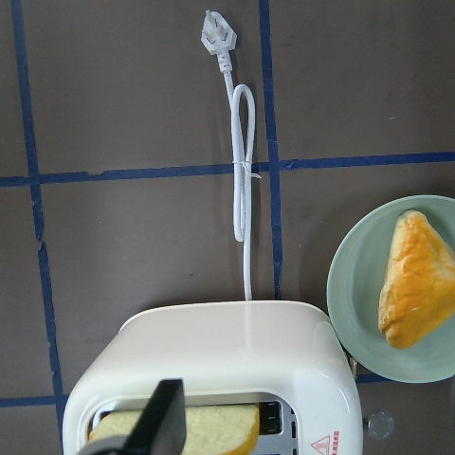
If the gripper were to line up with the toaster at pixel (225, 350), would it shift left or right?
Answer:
Pretty sure it's left.
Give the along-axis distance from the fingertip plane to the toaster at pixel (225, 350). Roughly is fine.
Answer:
18 centimetres or so.
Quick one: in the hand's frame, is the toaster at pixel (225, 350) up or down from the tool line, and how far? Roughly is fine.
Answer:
Go 6 centimetres down.
